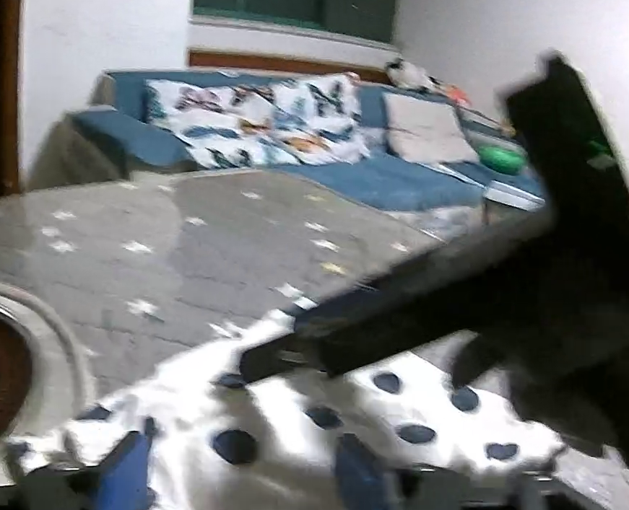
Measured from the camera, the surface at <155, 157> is 1.51 m away.
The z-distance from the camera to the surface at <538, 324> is 0.20 m.
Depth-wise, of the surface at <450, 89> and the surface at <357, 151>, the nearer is the surface at <357, 151>.
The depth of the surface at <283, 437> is 0.22 m.
